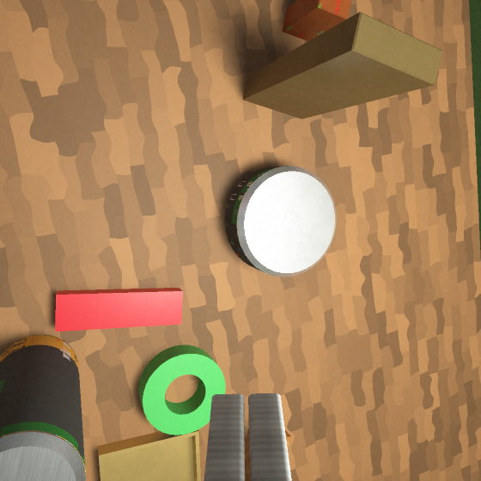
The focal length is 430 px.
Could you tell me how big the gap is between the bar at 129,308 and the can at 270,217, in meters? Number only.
0.051

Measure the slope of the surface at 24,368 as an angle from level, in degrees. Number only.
90

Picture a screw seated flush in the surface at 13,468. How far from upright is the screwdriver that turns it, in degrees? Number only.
0

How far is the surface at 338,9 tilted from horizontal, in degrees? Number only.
1

